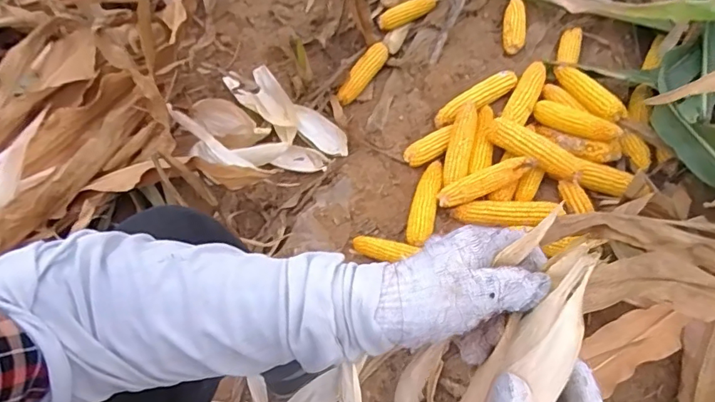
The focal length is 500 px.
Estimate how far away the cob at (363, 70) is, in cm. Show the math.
Endpoints: (385, 45), (338, 102)
True size ≈ 17.4 cm
Size in pixels = √((385 - 338)² + (102 - 45)²) = 74 px
Distance = focal length × true size / size in pixels = 500 × 17.4 / 74 = 117.6 cm
